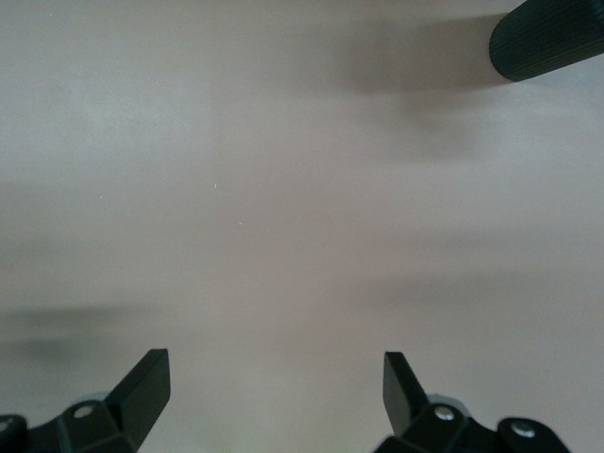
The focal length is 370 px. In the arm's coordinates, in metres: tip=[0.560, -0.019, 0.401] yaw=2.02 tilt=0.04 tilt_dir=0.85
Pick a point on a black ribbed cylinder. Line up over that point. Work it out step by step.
Black ribbed cylinder: pixel (545, 35)
Where the gripper would land: (290, 226)
Gap right in the image ≈ 0.279 m
Gap up in the image ≈ 0.226 m
Image right, in the arm's axes = (cos(yaw), sin(yaw)) = (cos(2.02), sin(2.02)) = (-0.434, 0.901)
Image up, in the arm's axes = (-sin(yaw), cos(yaw)) = (-0.901, -0.434)
Move = gap right · image right + gap up · image up = 0.279 · (-0.434, 0.901) + 0.226 · (-0.901, -0.434) = (-0.325, 0.153) m
Target = tip + move = (0.560, -0.019) + (-0.325, 0.153) = (0.235, 0.134) m
Length of the move = √((-0.325)² + 0.153²) = 0.359 m
Lined up to begin with (within 0.02 m)? 0.359 ≥ 0.02, so no
